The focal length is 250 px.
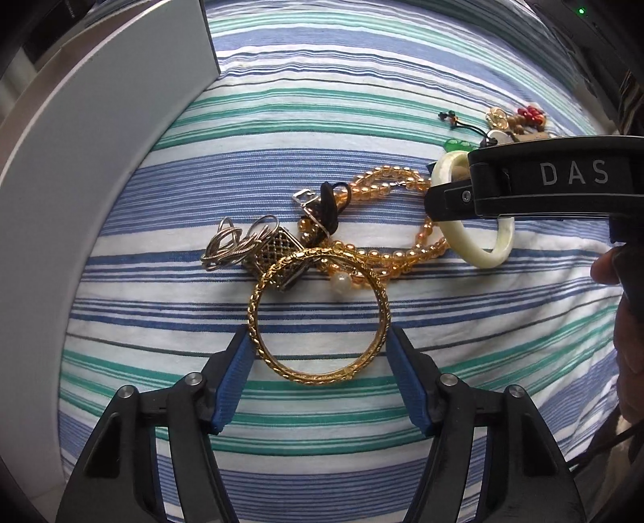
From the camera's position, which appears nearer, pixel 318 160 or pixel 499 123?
pixel 318 160

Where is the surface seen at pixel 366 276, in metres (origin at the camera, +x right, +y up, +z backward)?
(0.023, -0.005, -0.121)

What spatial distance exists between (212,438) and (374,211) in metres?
0.160

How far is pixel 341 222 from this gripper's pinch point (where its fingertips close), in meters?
0.060

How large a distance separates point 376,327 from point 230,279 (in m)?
0.080

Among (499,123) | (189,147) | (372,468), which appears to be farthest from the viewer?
(499,123)

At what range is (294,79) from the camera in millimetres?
156

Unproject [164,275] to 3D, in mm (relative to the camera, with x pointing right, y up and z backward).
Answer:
(-88, -5, -120)

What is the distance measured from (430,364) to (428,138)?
155 millimetres

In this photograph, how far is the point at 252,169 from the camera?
136mm

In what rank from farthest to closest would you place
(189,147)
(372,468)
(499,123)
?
1. (499,123)
2. (189,147)
3. (372,468)

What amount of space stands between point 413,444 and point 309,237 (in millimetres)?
137

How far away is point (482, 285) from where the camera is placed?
0.134 m

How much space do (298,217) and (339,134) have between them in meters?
0.066

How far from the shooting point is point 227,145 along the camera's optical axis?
0.455 feet

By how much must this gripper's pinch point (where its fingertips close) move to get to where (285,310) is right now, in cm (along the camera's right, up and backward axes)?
(-1.7, 1.2, 0.8)

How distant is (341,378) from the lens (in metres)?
0.111

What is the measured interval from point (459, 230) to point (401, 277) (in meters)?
0.041

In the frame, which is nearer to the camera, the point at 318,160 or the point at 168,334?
the point at 168,334

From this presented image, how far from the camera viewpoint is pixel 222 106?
0.145 m

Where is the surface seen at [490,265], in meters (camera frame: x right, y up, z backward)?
(0.105, 0.000, -0.127)

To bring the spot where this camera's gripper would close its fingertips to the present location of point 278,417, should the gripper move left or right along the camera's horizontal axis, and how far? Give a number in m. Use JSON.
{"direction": "left", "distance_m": 0.021}

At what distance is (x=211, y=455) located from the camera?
45mm

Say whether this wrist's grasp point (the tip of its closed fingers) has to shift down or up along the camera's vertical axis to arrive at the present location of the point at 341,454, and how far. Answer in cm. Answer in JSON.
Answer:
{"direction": "down", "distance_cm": 7.0}

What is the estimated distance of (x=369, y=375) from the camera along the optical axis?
0.119 metres

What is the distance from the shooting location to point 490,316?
13.0cm

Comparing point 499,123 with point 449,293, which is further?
point 499,123
